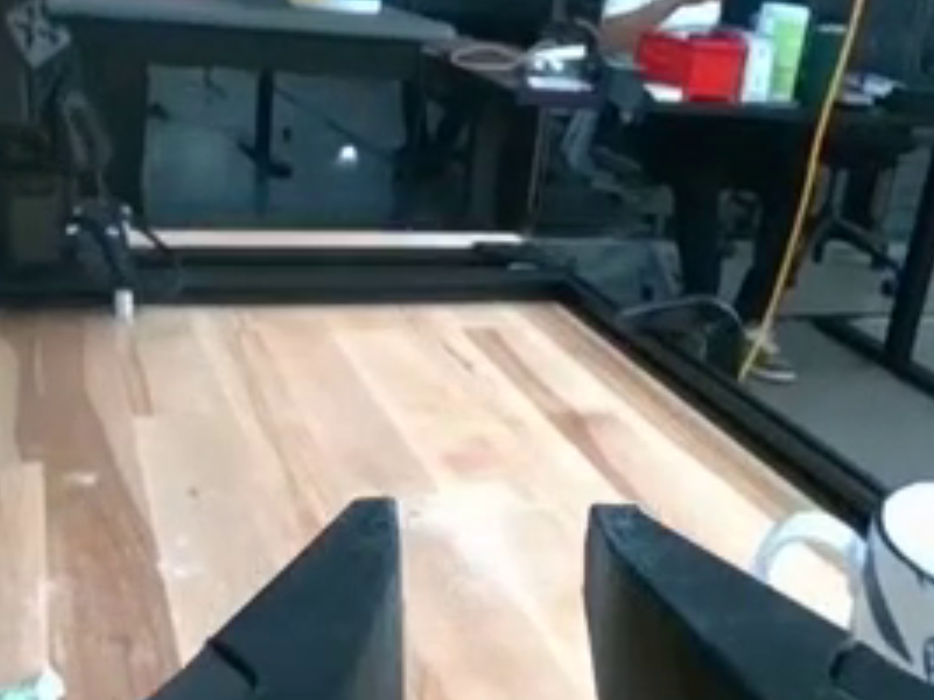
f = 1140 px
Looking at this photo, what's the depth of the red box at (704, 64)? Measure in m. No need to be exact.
Approx. 2.57 metres

